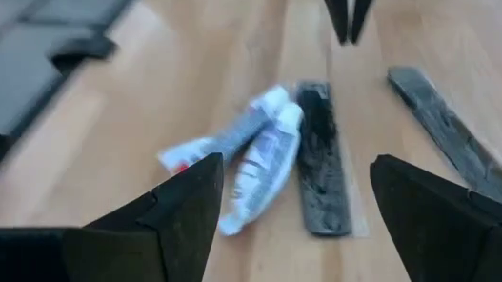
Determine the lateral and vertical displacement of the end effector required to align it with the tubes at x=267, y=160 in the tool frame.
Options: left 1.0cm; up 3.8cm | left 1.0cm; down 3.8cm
left 1.0cm; down 3.8cm
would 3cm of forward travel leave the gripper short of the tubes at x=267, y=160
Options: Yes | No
Yes
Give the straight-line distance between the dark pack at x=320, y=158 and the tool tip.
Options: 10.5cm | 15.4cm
10.5cm
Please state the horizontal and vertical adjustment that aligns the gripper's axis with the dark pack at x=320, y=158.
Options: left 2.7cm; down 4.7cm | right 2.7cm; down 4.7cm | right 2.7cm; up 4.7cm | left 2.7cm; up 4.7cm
right 2.7cm; down 4.7cm
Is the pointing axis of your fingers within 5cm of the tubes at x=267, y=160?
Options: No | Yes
Yes
